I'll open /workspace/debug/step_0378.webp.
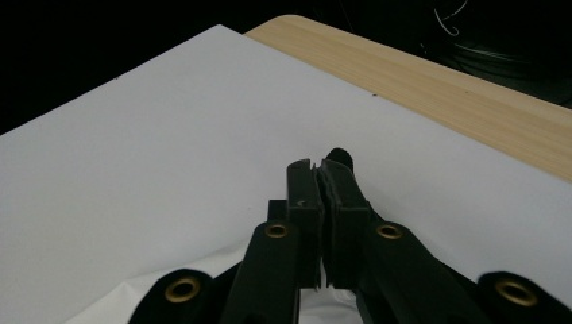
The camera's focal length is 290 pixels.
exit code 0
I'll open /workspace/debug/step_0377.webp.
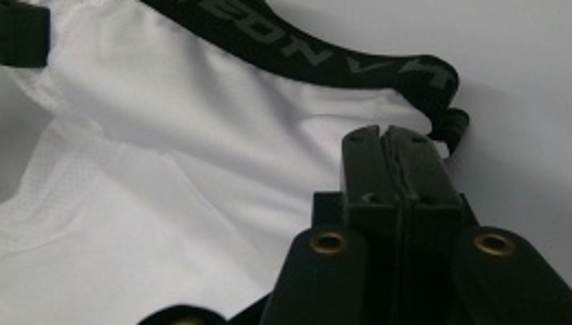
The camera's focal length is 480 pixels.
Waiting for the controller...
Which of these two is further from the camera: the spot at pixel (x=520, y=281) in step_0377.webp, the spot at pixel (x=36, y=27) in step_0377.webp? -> The spot at pixel (x=36, y=27) in step_0377.webp
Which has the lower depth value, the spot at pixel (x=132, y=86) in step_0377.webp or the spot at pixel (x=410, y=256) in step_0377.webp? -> The spot at pixel (x=410, y=256) in step_0377.webp
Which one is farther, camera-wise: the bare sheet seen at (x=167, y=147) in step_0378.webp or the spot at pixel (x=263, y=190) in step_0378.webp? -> The bare sheet seen at (x=167, y=147) in step_0378.webp
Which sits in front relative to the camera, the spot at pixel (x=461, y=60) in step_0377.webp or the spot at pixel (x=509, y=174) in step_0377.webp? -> The spot at pixel (x=509, y=174) in step_0377.webp
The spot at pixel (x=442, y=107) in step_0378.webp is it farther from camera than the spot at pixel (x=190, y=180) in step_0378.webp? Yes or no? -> Yes
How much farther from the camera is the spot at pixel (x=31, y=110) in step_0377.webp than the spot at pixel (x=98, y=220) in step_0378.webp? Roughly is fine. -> 10 cm
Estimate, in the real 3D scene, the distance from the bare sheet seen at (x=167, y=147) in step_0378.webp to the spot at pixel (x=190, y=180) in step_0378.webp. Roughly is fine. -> 4 cm
